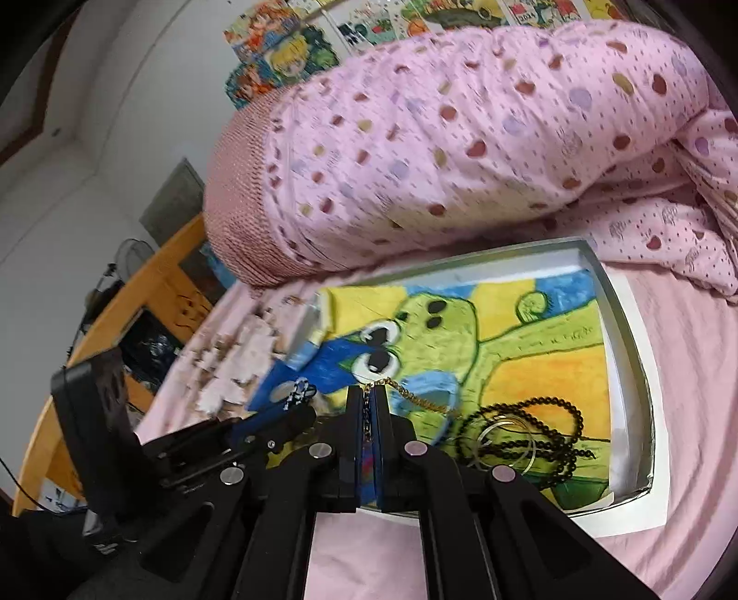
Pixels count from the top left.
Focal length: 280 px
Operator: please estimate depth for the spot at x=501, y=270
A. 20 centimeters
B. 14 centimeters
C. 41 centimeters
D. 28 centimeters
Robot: D
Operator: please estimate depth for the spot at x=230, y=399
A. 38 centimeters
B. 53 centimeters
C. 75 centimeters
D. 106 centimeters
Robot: A
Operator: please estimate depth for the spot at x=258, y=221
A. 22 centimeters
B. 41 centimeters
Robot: B
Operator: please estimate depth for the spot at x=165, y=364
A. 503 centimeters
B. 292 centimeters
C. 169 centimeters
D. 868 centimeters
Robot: C
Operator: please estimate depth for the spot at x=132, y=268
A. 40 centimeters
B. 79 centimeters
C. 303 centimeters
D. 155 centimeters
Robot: D
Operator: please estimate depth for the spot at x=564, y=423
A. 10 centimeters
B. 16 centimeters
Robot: B
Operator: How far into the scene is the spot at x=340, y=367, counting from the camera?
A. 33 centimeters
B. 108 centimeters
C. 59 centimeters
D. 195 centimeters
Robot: A
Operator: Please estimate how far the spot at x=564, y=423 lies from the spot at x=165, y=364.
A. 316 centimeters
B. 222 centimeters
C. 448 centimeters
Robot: B
